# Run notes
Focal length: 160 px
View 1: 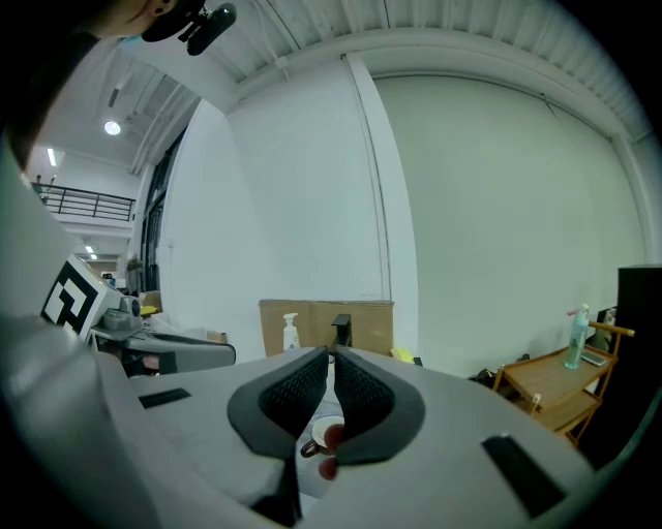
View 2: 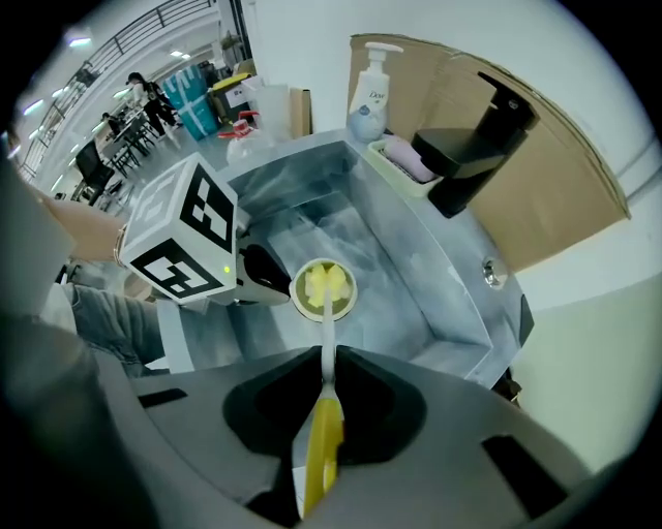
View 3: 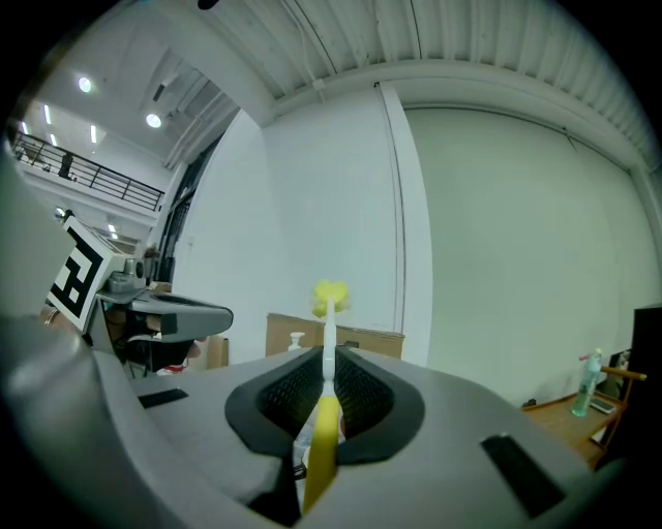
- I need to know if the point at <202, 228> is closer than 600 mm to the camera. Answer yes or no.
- No.
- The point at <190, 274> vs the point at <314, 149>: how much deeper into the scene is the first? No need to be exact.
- Roughly 329 mm.
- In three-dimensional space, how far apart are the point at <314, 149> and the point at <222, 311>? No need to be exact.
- Roughly 1098 mm.
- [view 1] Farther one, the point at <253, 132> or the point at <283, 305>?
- The point at <253, 132>.
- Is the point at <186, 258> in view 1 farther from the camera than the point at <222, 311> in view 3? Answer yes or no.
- Yes.
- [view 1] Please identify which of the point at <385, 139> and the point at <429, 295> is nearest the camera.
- The point at <385, 139>.
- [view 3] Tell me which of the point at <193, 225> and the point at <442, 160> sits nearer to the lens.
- The point at <442, 160>.
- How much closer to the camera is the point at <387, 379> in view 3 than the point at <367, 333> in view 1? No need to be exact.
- 480 mm.
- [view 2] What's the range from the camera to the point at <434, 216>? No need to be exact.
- Roughly 191 mm.
